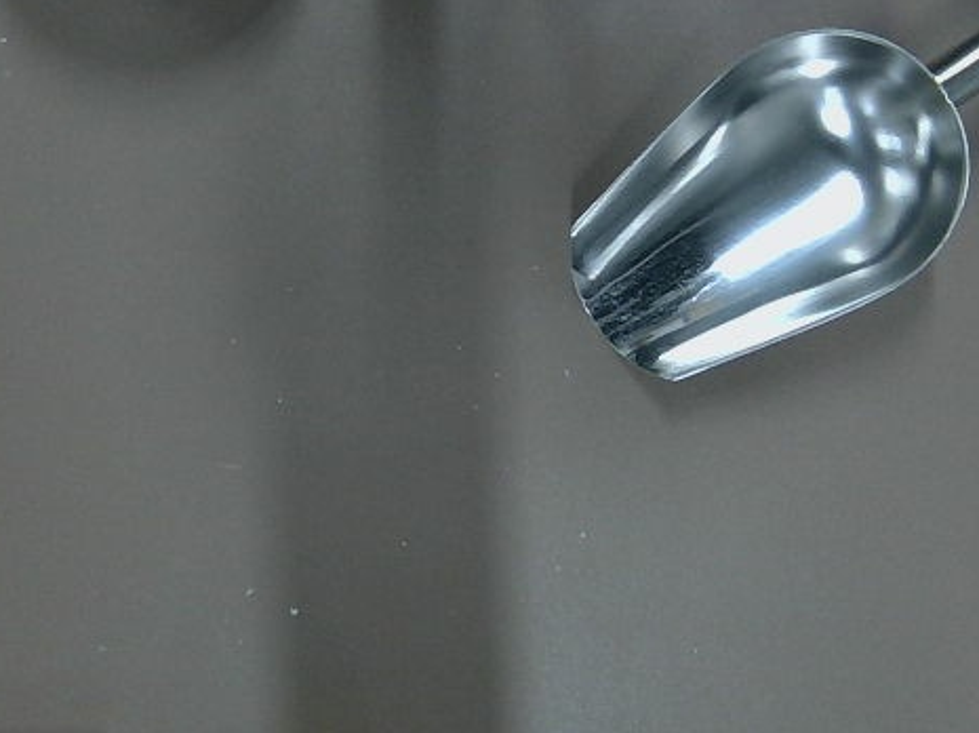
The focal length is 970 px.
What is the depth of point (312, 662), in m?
0.38
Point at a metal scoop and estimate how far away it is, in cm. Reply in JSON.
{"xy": [801, 192], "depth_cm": 35.7}
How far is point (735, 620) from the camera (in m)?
0.38
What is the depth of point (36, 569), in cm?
39.2
